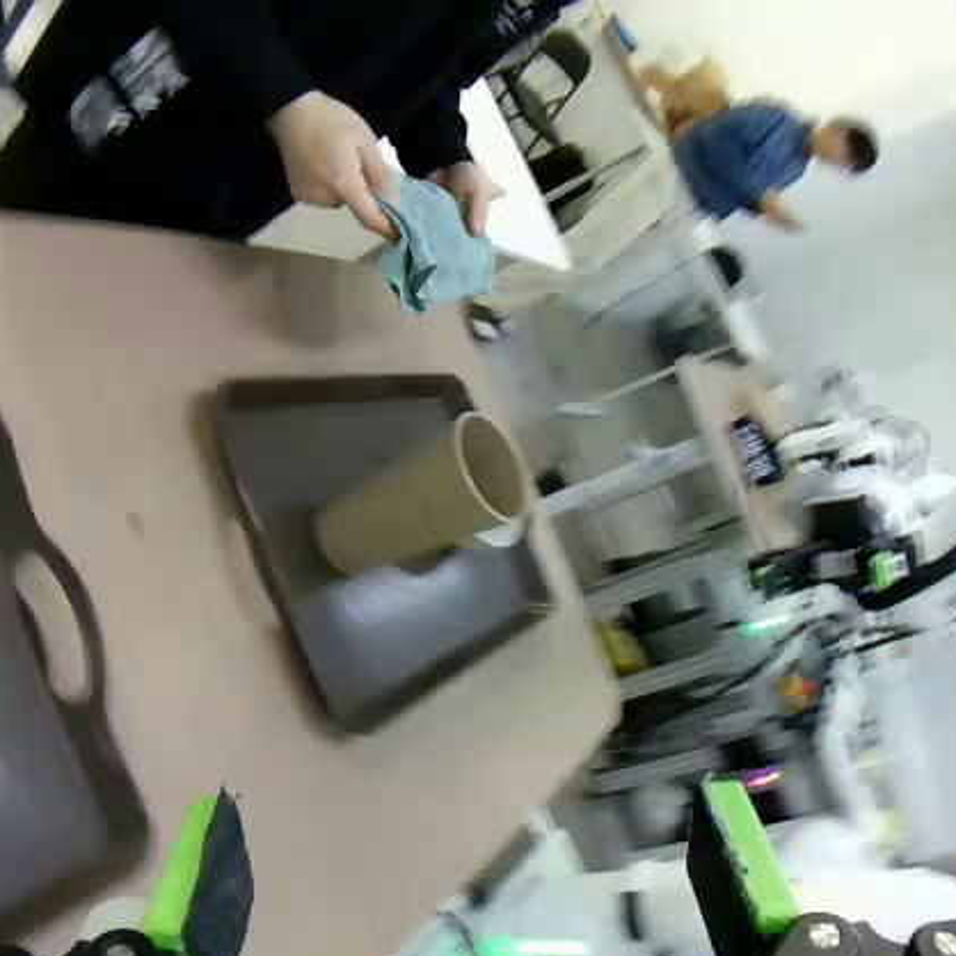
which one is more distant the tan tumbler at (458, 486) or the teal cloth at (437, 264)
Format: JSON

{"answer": "teal cloth"}

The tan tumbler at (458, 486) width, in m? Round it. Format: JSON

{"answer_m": 0.07}

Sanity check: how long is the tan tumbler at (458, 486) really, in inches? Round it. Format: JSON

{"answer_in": 7}

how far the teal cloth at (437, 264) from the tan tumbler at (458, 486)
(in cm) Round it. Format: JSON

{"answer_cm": 27}

